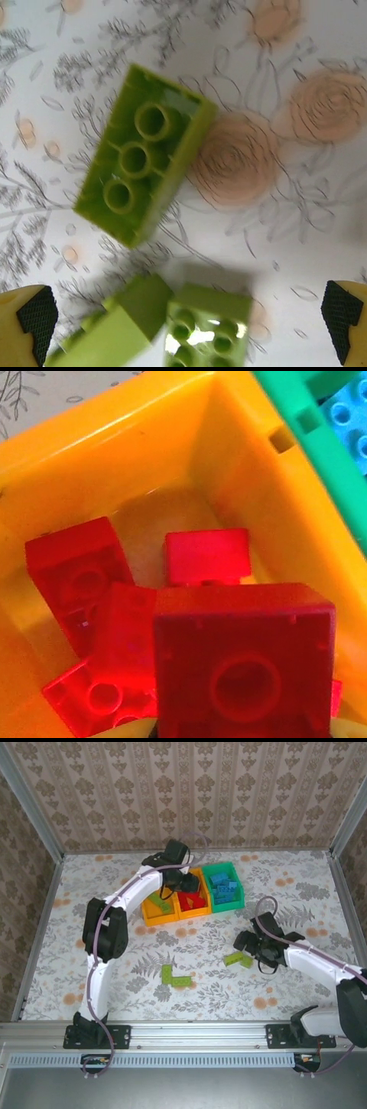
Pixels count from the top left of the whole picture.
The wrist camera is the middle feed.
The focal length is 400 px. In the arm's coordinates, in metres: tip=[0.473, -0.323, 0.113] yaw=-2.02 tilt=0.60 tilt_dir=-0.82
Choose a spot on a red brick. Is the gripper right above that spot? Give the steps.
Red brick: pixel (245, 698)
Where the gripper would land: (240, 736)
Error right in the image ≈ -0.005 m
Error up in the image ≈ 0.012 m
Image right, in the arm's axes = (cos(yaw), sin(yaw)) = (cos(-2.02), sin(-2.02)) = (-0.434, -0.901)
Image up, in the arm's axes = (-sin(yaw), cos(yaw)) = (0.901, -0.434)
Move = error right × image right + error up × image up = -0.005 × (-0.434, -0.901) + 0.012 × (0.901, -0.434) = (0.013, -0.001) m
Target = tip + move = (0.473, -0.323) + (0.013, -0.001) = (0.486, -0.324) m
Distance to move = √(0.013² + (-0.001)²) = 0.013 m
Lined up (within 0.02 m)? 0.013 < 0.02, so yes
